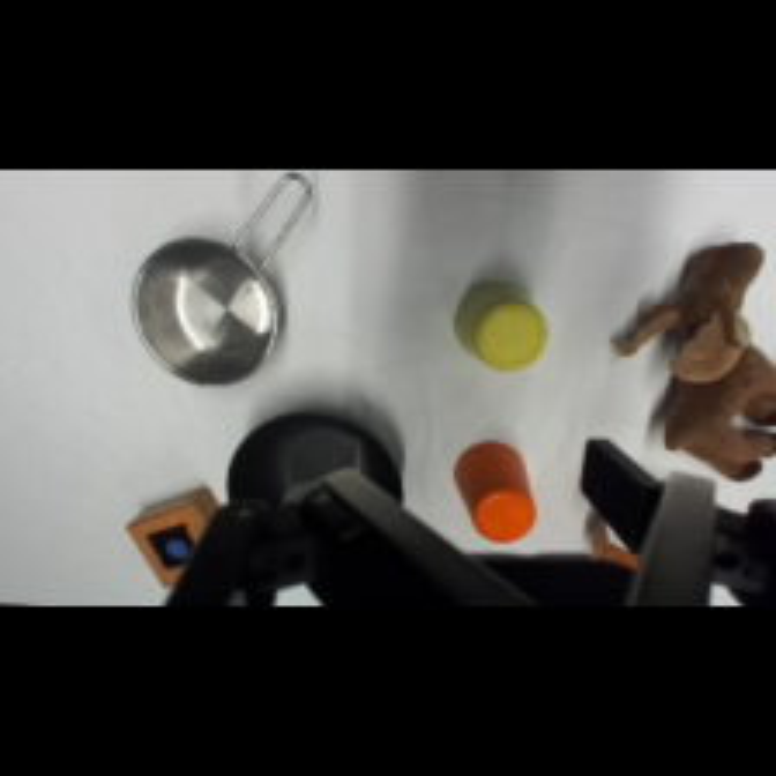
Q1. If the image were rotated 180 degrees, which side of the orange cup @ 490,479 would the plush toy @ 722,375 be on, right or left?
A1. left

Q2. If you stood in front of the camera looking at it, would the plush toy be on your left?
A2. yes

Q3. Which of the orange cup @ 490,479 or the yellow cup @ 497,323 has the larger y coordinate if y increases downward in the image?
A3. the orange cup

